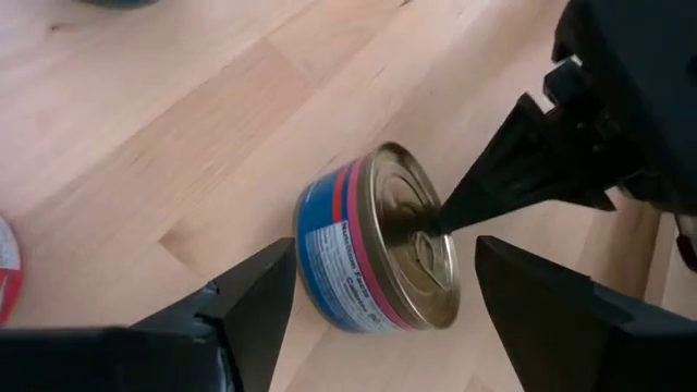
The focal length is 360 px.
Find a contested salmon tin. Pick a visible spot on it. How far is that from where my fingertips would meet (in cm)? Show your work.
Where the fingertips would meet: pixel (381, 256), depth: about 10.9 cm
Contested salmon tin: pixel (375, 245), depth: about 15.1 cm
Forward = object depth - fingertip depth = 15.1 - 10.9 = 4.2 cm
Right of the fingertips: about 0.1 cm
Down from the fingertips: about 0.3 cm
Total distance = sqrt(forward^2 + right^2 + down^2) = sqrt(4.2^2 + 0.1^2 + 0.3^2) = 4.2 cm
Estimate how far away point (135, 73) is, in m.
0.188
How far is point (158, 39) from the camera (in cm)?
19.7
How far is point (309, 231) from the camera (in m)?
0.177
